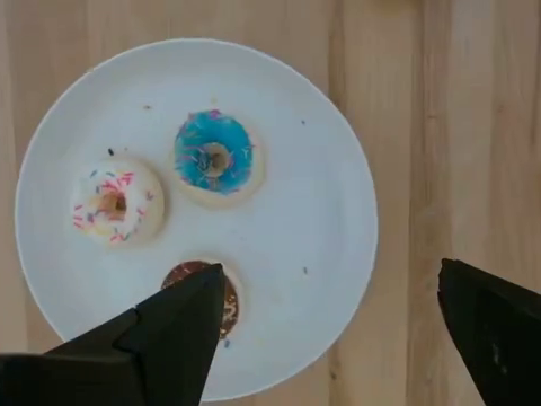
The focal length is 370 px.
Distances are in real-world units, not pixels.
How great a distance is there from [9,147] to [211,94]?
12.6 centimetres

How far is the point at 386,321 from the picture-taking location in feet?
0.704

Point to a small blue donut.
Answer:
(213, 155)

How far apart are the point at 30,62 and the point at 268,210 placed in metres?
0.164

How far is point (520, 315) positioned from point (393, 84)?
6.57 inches

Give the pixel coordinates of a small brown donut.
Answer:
(230, 305)

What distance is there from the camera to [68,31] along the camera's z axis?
22.0 centimetres

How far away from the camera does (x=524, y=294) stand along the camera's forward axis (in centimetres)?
7.5

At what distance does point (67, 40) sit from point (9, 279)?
5.82 inches

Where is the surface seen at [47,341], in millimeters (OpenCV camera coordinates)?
(-137, 85, 232)

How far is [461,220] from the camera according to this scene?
20.7 centimetres

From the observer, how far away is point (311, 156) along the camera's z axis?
0.209 m

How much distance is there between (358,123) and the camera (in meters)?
0.209

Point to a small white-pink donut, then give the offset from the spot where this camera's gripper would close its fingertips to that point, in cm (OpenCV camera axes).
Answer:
(112,205), offset (-10.4, -1.9, 9.8)

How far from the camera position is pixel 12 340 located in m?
0.234

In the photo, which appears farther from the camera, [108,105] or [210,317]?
[108,105]

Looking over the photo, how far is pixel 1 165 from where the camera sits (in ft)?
0.749

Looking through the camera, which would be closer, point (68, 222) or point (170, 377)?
point (170, 377)

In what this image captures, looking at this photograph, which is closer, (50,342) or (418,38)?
(418,38)

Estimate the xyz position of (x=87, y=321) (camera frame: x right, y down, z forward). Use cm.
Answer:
(-10.5, 6.9, 21.6)
